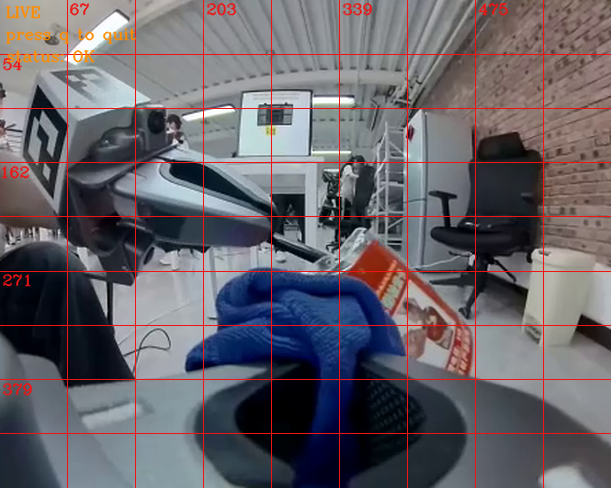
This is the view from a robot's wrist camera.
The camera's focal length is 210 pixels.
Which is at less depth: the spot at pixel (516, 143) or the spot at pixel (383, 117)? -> The spot at pixel (516, 143).
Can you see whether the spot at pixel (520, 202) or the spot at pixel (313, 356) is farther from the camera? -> The spot at pixel (520, 202).
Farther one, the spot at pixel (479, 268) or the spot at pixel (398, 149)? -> The spot at pixel (398, 149).
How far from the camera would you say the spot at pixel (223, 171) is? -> 15.2 centimeters.
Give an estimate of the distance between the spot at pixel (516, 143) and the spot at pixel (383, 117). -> 330.7 centimeters.
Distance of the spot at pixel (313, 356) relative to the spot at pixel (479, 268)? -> 130.1 centimeters.
